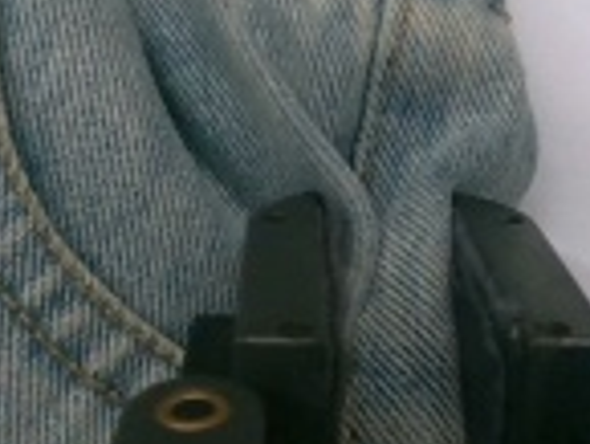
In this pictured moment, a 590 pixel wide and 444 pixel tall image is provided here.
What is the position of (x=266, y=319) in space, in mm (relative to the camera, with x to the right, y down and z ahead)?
(-2, 8, 76)

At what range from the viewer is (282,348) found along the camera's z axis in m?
0.07

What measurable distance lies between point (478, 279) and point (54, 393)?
0.145ft

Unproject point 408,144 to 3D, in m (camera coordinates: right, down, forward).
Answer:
(0.013, -0.009, 0.099)

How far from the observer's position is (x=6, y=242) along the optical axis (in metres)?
0.09

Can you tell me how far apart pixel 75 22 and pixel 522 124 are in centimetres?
5.1

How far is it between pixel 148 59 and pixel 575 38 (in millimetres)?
68

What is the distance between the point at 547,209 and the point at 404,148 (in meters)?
0.03

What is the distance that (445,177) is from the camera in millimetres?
97

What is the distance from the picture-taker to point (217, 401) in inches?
2.76

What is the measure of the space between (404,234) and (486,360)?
0.02 metres

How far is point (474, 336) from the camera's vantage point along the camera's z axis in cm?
8.4

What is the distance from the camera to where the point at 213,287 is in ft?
0.31

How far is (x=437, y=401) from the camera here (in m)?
0.09

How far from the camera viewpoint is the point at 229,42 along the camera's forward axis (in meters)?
0.10

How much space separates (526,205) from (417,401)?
40mm

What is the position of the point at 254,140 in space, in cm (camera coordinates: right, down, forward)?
(-0.5, -0.9, 10.1)

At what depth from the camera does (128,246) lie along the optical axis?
94 millimetres
